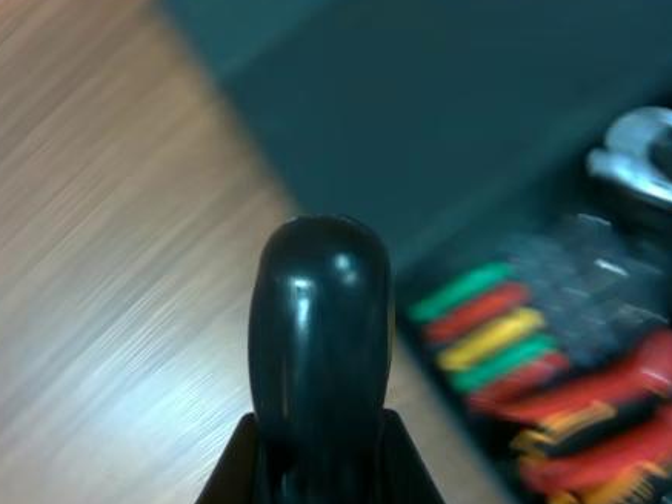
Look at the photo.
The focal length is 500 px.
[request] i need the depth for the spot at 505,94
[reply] 8.8 in.
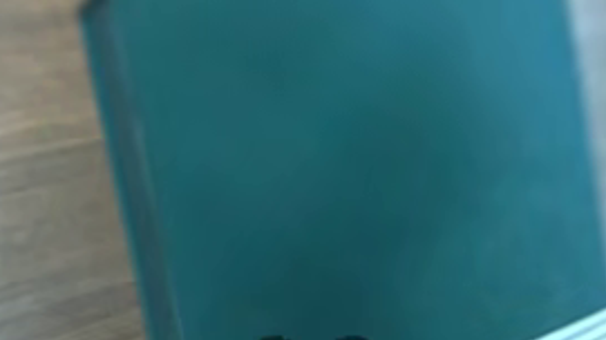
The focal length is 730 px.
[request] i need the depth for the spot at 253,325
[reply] 10.6 in.
